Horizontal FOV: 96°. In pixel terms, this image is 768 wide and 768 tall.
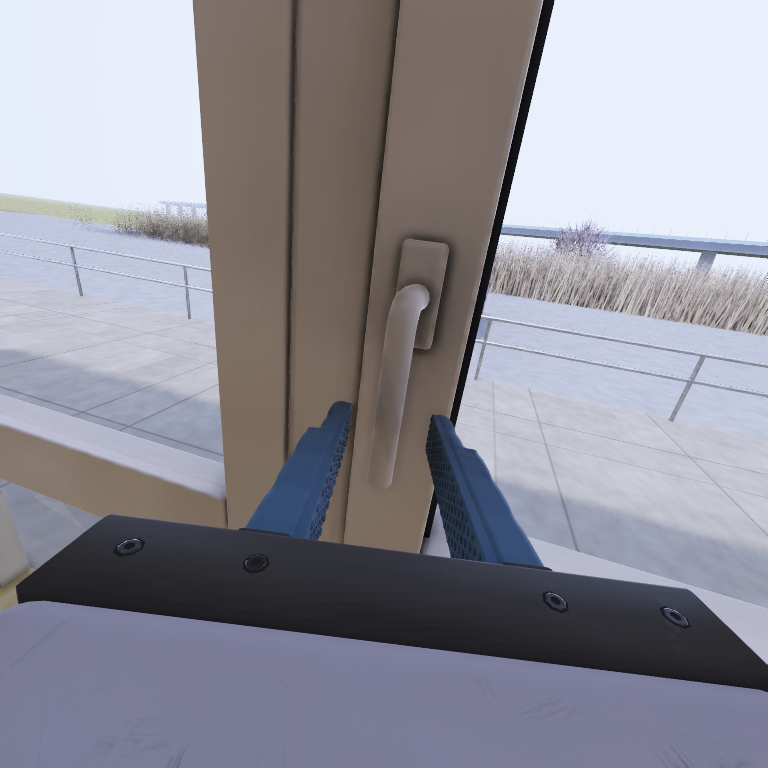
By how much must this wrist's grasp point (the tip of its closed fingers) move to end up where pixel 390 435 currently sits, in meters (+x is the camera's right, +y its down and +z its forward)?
(0.001, 0.007, 0.012)

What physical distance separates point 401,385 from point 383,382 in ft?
0.04

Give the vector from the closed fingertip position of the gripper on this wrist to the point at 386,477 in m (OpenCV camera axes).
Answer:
(-0.001, 0.038, 0.025)

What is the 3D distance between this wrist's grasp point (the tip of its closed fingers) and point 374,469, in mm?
41

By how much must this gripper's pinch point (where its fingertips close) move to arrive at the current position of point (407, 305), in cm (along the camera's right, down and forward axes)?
(1.0, -7.0, -1.5)

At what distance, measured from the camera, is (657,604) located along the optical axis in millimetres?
70

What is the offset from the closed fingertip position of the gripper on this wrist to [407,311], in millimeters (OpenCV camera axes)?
(10, -67, -16)

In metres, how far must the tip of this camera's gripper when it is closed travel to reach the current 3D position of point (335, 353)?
0.11

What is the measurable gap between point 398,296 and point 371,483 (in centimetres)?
12.6

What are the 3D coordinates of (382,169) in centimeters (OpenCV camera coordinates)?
(-0.1, -14.7, 23.3)

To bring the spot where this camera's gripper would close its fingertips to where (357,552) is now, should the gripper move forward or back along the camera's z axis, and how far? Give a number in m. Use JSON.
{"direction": "back", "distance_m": 0.135}

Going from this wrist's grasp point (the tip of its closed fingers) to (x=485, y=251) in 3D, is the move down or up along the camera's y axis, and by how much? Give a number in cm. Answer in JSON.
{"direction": "up", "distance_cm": 11.0}

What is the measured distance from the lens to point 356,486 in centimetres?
30.8

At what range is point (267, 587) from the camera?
0.198 ft

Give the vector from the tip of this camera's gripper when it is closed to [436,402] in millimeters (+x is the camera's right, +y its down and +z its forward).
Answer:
(37, -12, 52)

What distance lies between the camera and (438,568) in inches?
2.78

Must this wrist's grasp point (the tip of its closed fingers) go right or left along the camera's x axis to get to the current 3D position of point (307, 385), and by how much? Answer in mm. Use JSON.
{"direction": "left", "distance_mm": 72}

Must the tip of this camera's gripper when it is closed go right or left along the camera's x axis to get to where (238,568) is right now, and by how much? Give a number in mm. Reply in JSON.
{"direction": "left", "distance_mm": 30}

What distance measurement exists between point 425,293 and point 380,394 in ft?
0.23

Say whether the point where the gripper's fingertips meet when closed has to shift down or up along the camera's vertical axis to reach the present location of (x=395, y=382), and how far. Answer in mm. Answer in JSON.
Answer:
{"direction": "up", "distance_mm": 27}
